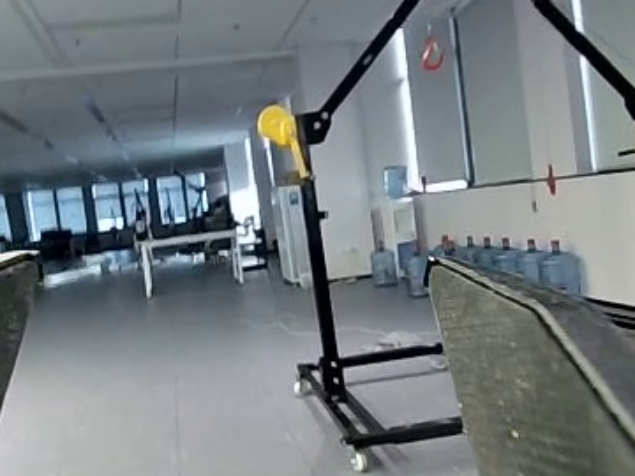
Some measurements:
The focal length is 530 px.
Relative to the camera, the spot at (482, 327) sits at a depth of 80 millimeters.
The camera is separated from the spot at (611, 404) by 57 millimeters.
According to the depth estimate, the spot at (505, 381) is 75 millimeters from the camera.
